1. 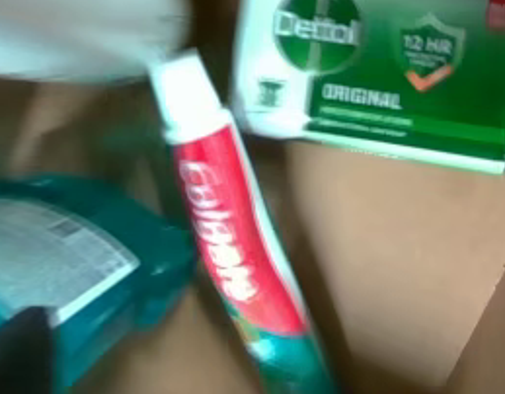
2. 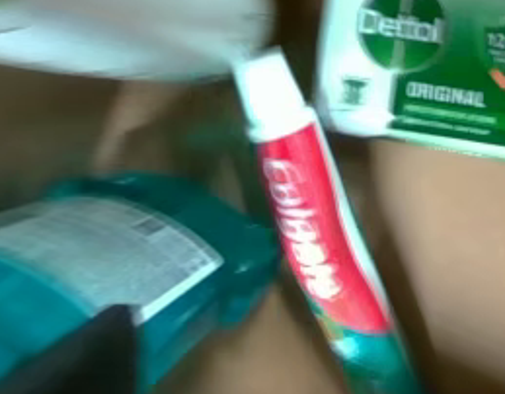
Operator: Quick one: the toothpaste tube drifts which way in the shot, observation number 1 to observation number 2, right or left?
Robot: right
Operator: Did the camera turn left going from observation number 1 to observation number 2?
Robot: yes
